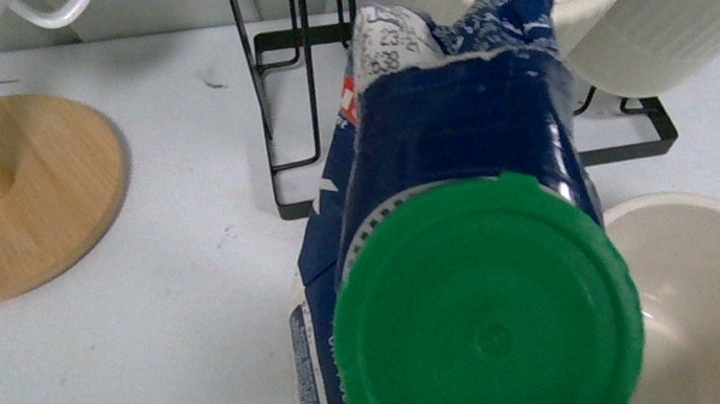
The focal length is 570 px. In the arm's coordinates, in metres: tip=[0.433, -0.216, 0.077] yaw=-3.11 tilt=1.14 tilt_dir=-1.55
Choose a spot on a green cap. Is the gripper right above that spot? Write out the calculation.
Green cap: pixel (491, 355)
Going straight down, the gripper lands at: (449, 353)
Gap right in the image ≈ -0.002 m
Gap up in the image ≈ -0.018 m
Image right, in the arm's axes = (cos(yaw), sin(yaw)) = (cos(-3.11), sin(-3.11)) = (-1.000, -0.032)
Image up, in the arm's axes = (-sin(yaw), cos(yaw)) = (0.032, -1.000)
Move = gap right * image right + gap up * image up = -0.002 * (-1.000, -0.032) + (-0.018) * (0.032, -1.000) = (0.001, 0.018) m
New position = tip + move = (0.433, -0.216) + (0.001, 0.018) = (0.434, -0.198) m
Length of the move = sqrt(0.001^2 + 0.018^2) = 0.018 m
Lined up (within 0.02 m)? 0.018 < 0.02, so yes
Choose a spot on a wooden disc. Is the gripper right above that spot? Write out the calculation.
Wooden disc: pixel (19, 191)
Going straight down, the gripper lands at: (449, 353)
Gap right in the image ≈ -0.194 m
Gap up in the image ≈ 0.137 m
Image right, in the arm's axes = (cos(yaw), sin(yaw)) = (cos(-3.11), sin(-3.11)) = (-1.000, -0.032)
Image up, in the arm's axes = (-sin(yaw), cos(yaw)) = (0.032, -1.000)
Move = gap right * image right + gap up * image up = -0.194 * (-1.000, -0.032) + 0.137 * (0.032, -1.000) = (0.198, -0.131) m
New position = tip + move = (0.433, -0.216) + (0.198, -0.131) = (0.631, -0.347) m
Length of the move = sqrt(0.198^2 + (-0.131)^2) = 0.237 m
Lined up (within 0.02 m)? 0.237 >= 0.02, so no
